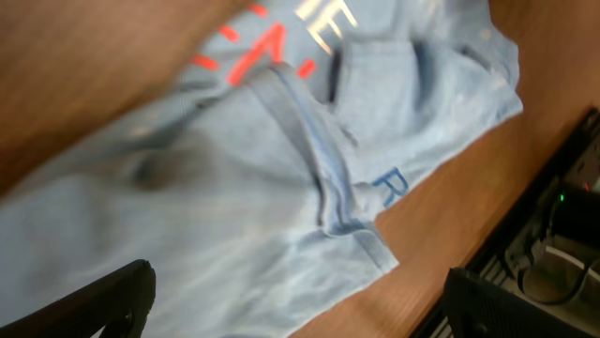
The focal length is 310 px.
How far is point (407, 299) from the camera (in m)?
0.333
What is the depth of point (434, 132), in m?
0.269
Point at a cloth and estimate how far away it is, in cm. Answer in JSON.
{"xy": [232, 186], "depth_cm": 19.4}
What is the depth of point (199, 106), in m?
0.193
